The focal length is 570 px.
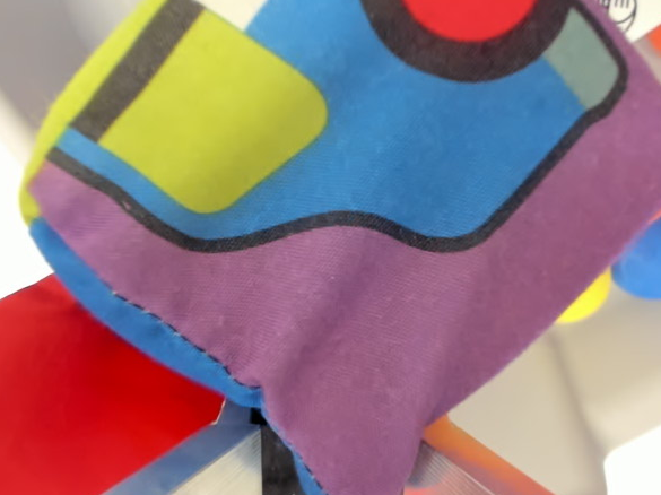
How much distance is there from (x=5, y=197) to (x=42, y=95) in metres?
0.120

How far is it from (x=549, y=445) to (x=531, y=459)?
0.016 m

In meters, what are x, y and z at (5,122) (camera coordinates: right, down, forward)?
(-0.167, -0.064, 0.299)

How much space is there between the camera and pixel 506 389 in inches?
15.91

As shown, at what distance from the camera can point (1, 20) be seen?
31.1cm

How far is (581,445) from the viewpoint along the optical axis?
38.3 cm

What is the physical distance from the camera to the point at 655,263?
35.3 cm

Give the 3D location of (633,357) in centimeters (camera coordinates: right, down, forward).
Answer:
(21.1, 7.7, 39.9)

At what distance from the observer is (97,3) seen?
36.3cm

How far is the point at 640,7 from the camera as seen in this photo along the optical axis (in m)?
0.283

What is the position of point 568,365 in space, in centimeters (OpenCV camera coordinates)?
(17.1, 8.5, 41.1)

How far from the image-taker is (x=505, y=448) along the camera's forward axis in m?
0.382

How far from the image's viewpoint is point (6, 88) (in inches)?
11.93

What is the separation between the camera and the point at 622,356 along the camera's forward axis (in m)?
0.401

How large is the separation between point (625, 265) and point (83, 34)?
37.4cm

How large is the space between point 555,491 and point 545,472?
0.012 meters
